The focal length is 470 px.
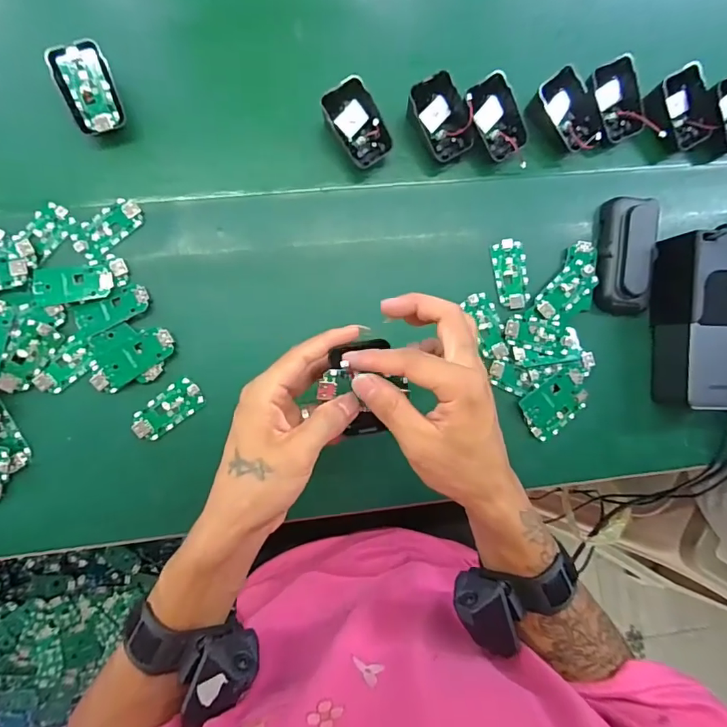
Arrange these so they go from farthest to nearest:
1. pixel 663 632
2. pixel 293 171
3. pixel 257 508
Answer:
pixel 663 632 → pixel 293 171 → pixel 257 508

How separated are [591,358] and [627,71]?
0.272 m

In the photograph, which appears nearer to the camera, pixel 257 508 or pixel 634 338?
pixel 257 508

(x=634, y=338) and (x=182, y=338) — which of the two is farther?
(x=634, y=338)

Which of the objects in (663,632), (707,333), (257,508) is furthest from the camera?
(663,632)

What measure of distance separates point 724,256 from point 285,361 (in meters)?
0.386

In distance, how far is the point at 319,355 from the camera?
0.312 meters

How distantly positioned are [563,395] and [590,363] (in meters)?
0.041

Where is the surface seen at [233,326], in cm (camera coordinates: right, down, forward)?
(-11.7, -3.3, 42.4)

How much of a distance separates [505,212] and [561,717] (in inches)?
15.41

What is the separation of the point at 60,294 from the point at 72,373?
0.225 ft

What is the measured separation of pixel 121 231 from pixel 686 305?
50.4 centimetres

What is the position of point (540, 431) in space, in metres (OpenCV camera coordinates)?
(0.167, 0.065, 0.445)

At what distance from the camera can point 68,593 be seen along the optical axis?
725 mm

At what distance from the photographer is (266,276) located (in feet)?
1.400

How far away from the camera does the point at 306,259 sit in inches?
16.72

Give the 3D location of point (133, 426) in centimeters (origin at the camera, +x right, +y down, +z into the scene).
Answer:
(-20.0, 5.5, 41.1)

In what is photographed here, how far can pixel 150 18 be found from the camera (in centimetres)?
57.5

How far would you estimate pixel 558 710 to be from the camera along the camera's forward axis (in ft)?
0.898

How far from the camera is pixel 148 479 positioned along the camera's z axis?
0.416m

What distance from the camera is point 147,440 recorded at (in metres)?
0.414

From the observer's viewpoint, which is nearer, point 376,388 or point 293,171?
point 376,388

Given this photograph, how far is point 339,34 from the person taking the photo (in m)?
0.616
